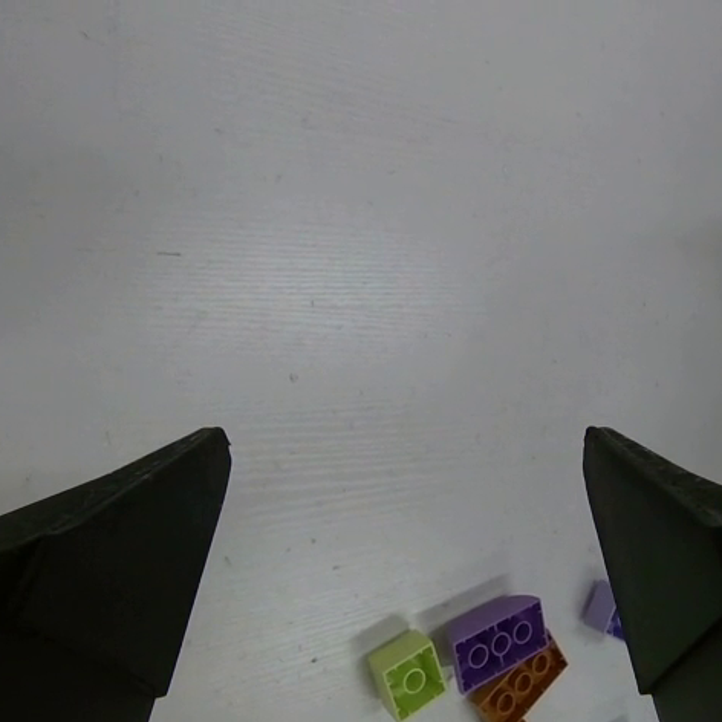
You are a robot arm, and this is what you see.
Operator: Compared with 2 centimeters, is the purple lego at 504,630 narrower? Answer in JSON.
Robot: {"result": false}
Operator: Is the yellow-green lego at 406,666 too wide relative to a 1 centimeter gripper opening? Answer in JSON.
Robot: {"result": true}
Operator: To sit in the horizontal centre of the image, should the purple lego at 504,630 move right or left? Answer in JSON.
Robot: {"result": "left"}
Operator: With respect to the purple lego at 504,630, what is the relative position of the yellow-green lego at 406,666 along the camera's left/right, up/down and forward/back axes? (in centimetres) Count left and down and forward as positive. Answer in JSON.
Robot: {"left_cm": 6, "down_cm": 1, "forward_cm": -3}
